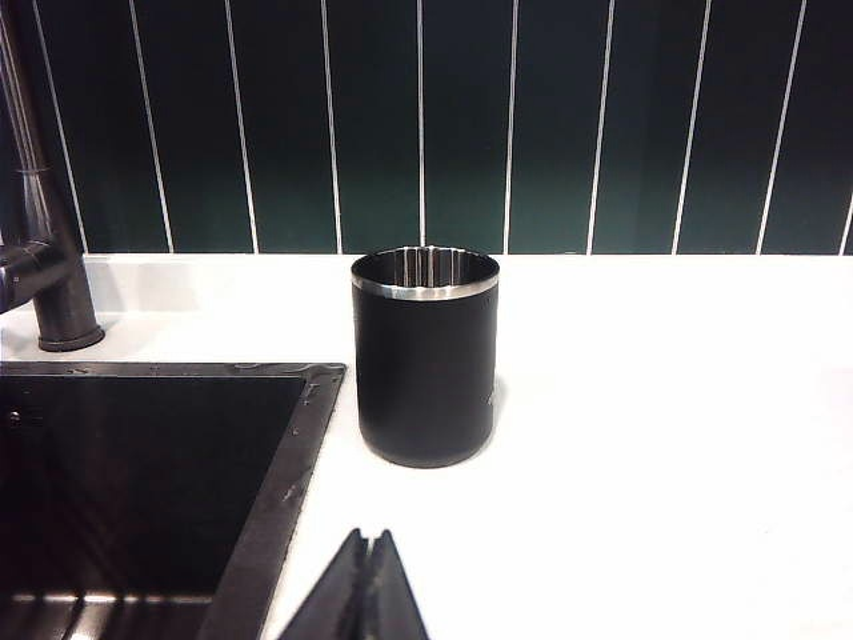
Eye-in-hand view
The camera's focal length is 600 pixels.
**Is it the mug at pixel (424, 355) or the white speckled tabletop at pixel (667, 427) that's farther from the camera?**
white speckled tabletop

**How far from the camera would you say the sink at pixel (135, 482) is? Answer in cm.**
47.0

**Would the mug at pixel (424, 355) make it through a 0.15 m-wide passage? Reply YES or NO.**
YES

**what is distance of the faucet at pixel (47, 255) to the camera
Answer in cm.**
46.4

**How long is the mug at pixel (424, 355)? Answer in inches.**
5.3

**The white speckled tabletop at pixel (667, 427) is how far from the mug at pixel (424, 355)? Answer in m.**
0.177

